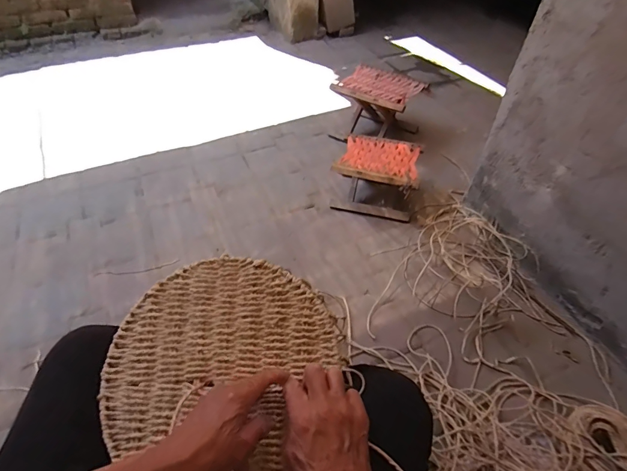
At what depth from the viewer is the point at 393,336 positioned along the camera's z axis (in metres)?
1.05

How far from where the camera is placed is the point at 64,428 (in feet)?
1.58

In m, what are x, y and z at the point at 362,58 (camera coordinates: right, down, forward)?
(0.301, -1.088, 2.350)

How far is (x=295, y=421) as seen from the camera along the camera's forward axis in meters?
0.37

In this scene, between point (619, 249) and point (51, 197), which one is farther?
point (51, 197)

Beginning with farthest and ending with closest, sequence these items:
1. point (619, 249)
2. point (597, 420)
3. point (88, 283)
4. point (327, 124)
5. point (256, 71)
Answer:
point (256, 71), point (327, 124), point (88, 283), point (619, 249), point (597, 420)

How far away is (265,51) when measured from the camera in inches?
93.47

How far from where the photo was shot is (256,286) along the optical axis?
494 mm

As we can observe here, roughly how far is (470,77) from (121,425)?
2.45 m

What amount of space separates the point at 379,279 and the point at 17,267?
1143 millimetres

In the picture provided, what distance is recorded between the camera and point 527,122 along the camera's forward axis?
1.05 metres

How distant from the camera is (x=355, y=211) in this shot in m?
1.38

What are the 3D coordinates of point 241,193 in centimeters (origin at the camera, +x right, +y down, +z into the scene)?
(-26.9, -15.7, 143.3)

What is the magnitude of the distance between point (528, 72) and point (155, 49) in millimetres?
2354

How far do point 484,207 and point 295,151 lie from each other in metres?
0.78

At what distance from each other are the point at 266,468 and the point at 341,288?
2.482 feet

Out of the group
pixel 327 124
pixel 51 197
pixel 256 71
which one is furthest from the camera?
pixel 256 71

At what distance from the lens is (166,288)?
0.50 meters

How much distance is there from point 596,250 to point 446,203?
1.644 feet

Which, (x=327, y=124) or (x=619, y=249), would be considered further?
(x=327, y=124)

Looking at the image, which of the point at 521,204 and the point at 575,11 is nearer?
the point at 575,11

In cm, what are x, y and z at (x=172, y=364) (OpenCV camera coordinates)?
(-17.0, 15.6, 46.2)

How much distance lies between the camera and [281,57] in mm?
2317
